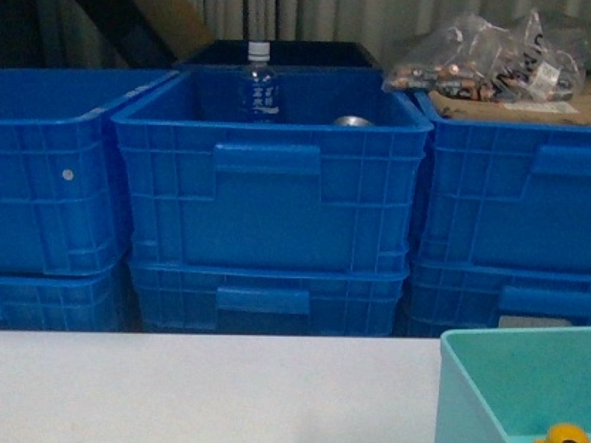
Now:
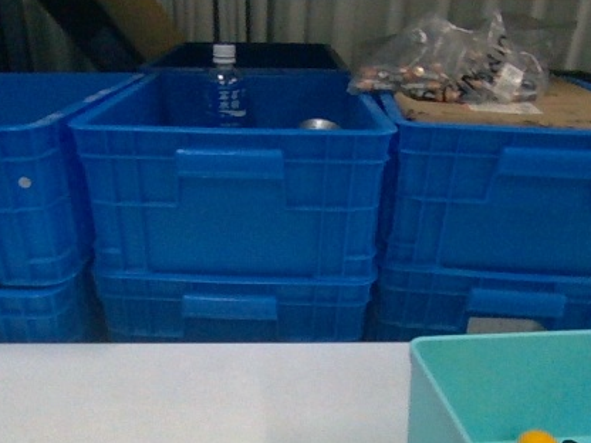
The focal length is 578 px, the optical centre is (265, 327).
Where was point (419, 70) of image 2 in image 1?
[454, 68]
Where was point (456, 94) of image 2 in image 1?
[491, 92]
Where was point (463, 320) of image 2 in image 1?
[494, 318]
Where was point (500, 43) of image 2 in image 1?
[537, 42]
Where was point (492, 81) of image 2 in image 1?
[527, 80]
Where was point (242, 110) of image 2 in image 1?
[275, 107]
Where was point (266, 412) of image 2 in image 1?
[298, 403]
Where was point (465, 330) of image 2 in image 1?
[496, 326]
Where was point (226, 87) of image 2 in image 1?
[260, 84]
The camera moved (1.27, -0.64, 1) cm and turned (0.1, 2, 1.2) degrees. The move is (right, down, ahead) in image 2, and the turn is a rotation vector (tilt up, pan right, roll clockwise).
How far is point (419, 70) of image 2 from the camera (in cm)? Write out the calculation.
Same point in image 1: (454, 68)
Lens distortion: small
Without the rotation = (454, 68) rotated by (-0.1, -2, -1.2) degrees = (426, 68)
Parallax in x = 426 - 419 = 7 px, too small to triangulate
Depth ≈ 74.4 cm
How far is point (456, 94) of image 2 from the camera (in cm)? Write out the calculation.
Same point in image 1: (491, 92)
Lens distortion: small
Without the rotation = (491, 92) rotated by (-0.1, -2, -1.2) degrees = (463, 92)
Parallax in x = 463 - 456 = 7 px, too small to triangulate
Depth ≈ 74.0 cm
